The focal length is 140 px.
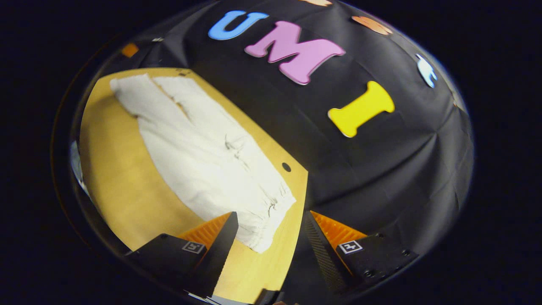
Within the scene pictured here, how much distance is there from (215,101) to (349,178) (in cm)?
82.3

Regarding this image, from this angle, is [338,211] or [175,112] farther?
[338,211]

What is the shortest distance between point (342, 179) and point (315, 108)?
0.450 meters

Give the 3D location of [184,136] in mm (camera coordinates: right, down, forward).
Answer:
(-241, -62, 316)

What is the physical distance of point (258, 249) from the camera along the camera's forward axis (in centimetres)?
23.6

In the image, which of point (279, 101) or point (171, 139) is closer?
point (171, 139)

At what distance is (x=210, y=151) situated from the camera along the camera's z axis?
1.166ft

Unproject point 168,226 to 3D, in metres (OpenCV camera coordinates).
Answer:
(-0.181, 0.141, 0.153)

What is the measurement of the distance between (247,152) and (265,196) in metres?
0.185

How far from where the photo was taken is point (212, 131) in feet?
1.364

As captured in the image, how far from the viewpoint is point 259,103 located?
1.996ft

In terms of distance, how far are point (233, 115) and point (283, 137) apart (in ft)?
0.909

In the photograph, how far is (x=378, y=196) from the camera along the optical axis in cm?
50.0

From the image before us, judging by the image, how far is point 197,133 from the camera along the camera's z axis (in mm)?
359

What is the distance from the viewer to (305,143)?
25.28 inches

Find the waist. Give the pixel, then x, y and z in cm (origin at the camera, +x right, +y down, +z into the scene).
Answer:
(271, 215), at (0.0, 18.1, 32.9)

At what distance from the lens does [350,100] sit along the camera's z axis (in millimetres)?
428

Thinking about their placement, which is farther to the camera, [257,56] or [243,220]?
[257,56]
